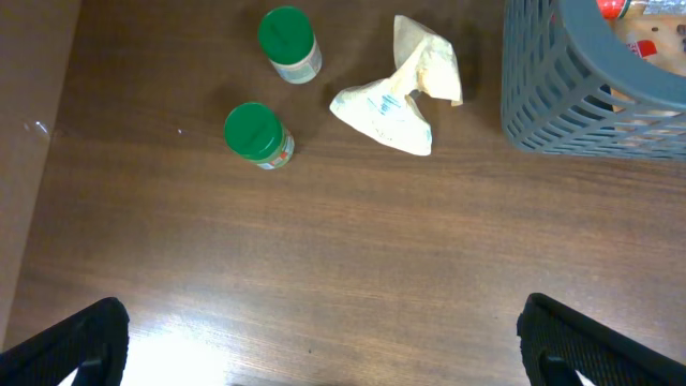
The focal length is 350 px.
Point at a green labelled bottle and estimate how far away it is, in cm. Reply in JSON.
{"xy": [258, 137], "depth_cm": 40.9}
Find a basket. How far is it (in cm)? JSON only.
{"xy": [558, 130], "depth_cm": 31.0}
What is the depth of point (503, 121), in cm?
42.6
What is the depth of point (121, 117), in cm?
53.4
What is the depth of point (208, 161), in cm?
50.4
